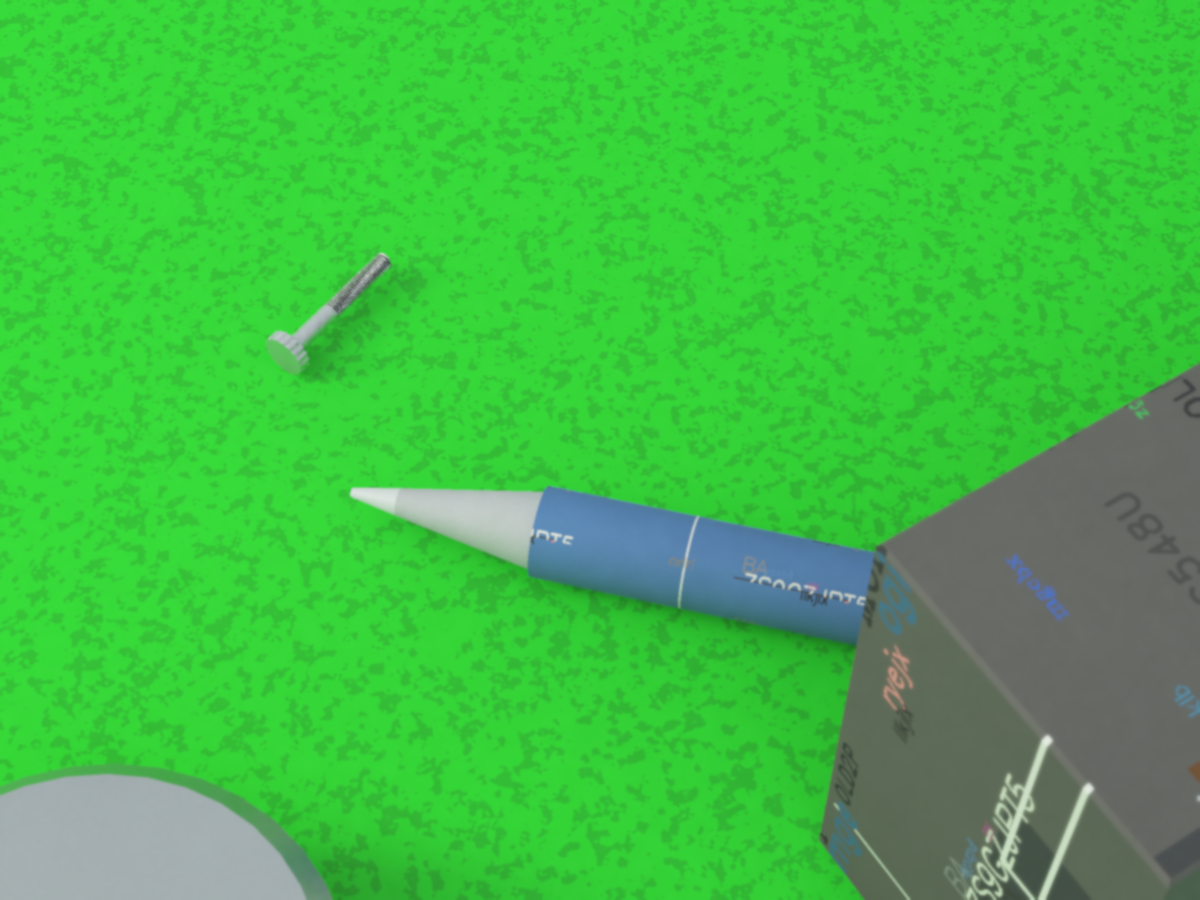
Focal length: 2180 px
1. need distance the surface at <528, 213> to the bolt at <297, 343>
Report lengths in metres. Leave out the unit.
0.064
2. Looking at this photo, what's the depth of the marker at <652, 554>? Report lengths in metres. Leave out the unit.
0.403
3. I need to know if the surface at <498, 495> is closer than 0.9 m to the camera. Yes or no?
yes
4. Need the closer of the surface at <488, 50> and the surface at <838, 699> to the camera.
surface at <838, 699>
